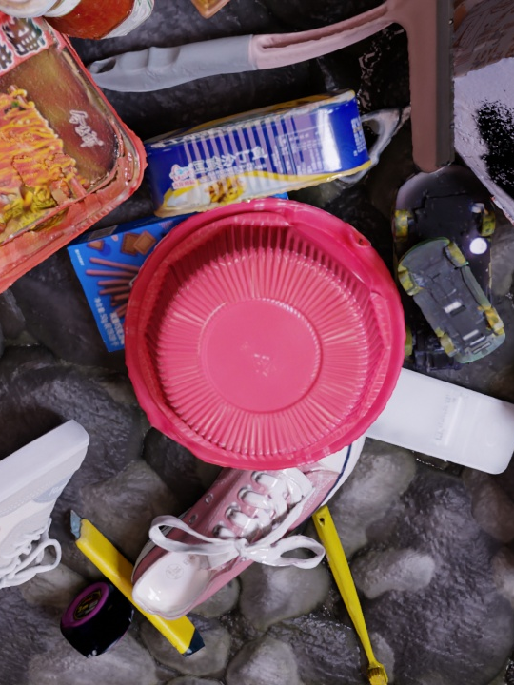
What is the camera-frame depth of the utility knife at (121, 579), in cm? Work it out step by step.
Opposite edges: (69, 516), (200, 649)
Real size parallel to the image plane ≈ 15.4 cm
Size in pixels = √((200 - 69)² + (649 - 516)²) = 187 px
Focal length ≈ 870 px
Distance from the camera = focal length · real size / size in pixels = 870 · 15.4 / 187 = 71.6 cm
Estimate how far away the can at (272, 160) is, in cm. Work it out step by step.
Opposite edges: (148, 182), (363, 127)
Real size parallel to the image plane ≈ 14.3 cm
Size in pixels = √((363 - 148)² + (182 - 127)²) = 222 px
Distance from the camera = focal length · real size / size in pixels = 870 · 14.3 / 222 = 56.0 cm
